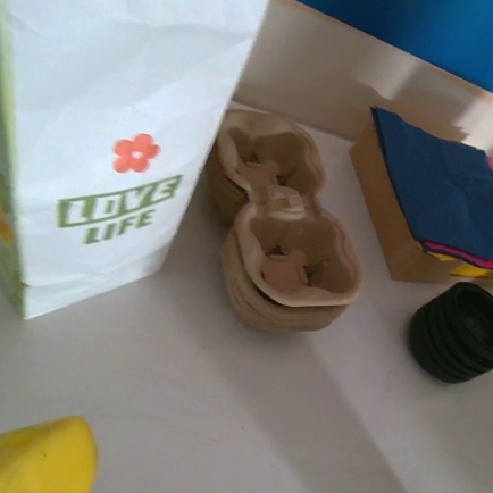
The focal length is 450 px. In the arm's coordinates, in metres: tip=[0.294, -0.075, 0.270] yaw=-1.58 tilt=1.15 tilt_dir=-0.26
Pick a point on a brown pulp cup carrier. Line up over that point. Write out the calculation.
Brown pulp cup carrier: pixel (281, 244)
Spot straight below the gripper: below the picture
Error right in the picture ≈ 0.079 m
Error up in the picture ≈ 0.231 m
Picture right, in the arm's axes = (cos(yaw), sin(yaw)) = (cos(-1.58), sin(-1.58)) = (-0.009, -1.000)
Picture up, in the arm's axes = (-sin(yaw), cos(yaw)) = (1.000, -0.009)
Move = error right × picture right + error up × picture up = 0.079 × (-0.009, -1.000) + 0.231 × (1.000, -0.009) = (0.230, -0.081) m
Target = tip + move = (0.294, -0.075) + (0.230, -0.081) = (0.524, -0.156) m
Distance to move = √(0.230² + (-0.081)²) = 0.244 m
Lined up to begin with (within 0.02 m)? 0.244 ≥ 0.02, so no
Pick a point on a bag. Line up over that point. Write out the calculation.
Bag: pixel (110, 138)
Spot straight below the gripper: below the picture
Error right in the picture ≈ -0.066 m
Error up in the picture ≈ 0.152 m
Picture right, in the arm's axes = (cos(yaw), sin(yaw)) = (cos(-1.58), sin(-1.58)) = (-0.009, -1.000)
Picture up, in the arm's axes = (-sin(yaw), cos(yaw)) = (1.000, -0.009)
Move = error right × picture right + error up × picture up = -0.066 × (-0.009, -1.000) + 0.152 × (1.000, -0.009) = (0.153, 0.065) m
Target = tip + move = (0.294, -0.075) + (0.153, 0.065) = (0.447, -0.010) m
Distance to move = √(0.153² + 0.065²) = 0.166 m
Lined up to begin with (within 0.02 m)? 0.166 ≥ 0.02, so no
